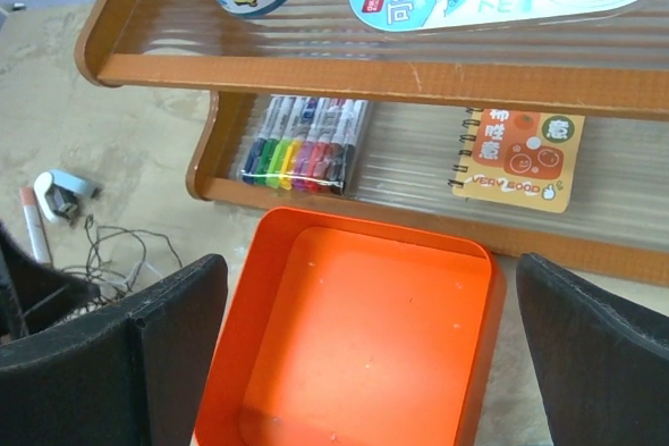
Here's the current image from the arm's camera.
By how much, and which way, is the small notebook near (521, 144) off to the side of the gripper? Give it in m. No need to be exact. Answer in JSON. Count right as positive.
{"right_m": 0.11}

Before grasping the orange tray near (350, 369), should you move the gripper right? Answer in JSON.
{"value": false}

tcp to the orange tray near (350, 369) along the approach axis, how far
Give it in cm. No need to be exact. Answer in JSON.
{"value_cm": 6}

